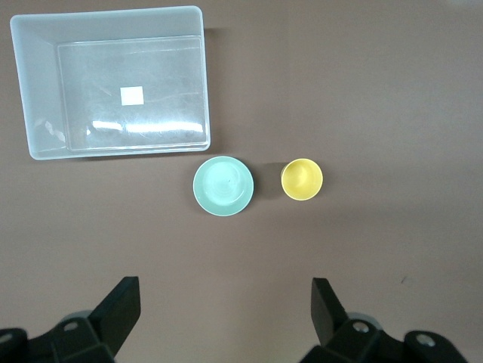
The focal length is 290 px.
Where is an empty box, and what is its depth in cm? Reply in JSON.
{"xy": [41, 113], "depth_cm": 55.5}
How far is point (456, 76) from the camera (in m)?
0.595
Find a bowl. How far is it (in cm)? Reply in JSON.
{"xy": [223, 185], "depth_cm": 61.9}
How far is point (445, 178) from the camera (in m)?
0.620
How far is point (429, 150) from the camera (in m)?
0.613
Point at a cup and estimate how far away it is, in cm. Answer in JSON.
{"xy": [302, 179], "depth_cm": 60.1}
